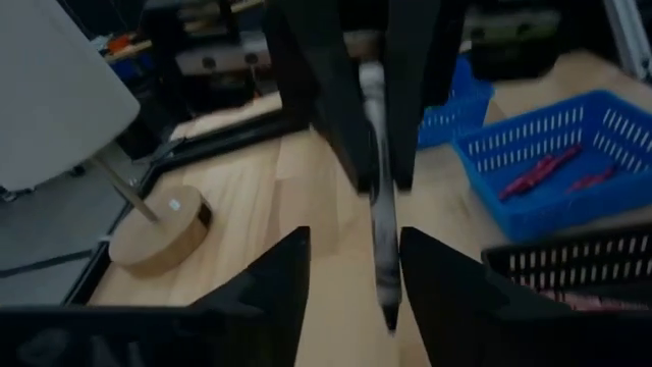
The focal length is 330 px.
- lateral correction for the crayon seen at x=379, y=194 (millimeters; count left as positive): -6
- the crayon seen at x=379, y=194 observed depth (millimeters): 101
